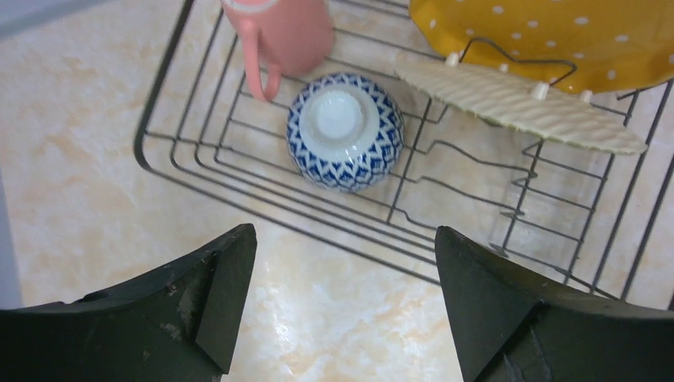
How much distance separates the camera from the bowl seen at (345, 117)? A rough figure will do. 11in
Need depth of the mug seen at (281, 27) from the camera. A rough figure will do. 11in
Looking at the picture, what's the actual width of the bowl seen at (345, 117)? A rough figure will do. 4in
